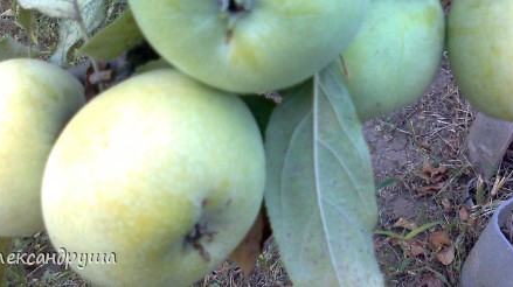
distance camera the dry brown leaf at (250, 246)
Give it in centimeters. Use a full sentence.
The camera sees the dry brown leaf at (250, 246) at a depth of 35.4 cm.
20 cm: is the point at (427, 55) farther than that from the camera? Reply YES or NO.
YES.
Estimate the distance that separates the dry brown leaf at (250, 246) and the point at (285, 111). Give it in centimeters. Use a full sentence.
Measured point to point, the dry brown leaf at (250, 246) and the point at (285, 111) are 5.2 cm apart.
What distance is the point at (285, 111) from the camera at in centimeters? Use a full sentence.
Seen from the camera, the point at (285, 111) lies at a depth of 34.1 cm.
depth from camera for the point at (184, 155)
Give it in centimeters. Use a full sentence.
In this image, the depth of the point at (184, 155) is roughly 29.6 cm.
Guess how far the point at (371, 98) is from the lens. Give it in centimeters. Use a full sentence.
Relative to the camera, the point at (371, 98) sits at a depth of 35.4 cm.
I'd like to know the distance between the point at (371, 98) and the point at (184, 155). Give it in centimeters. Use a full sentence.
In the real scene, the point at (371, 98) and the point at (184, 155) are separated by 8.6 cm, point to point.
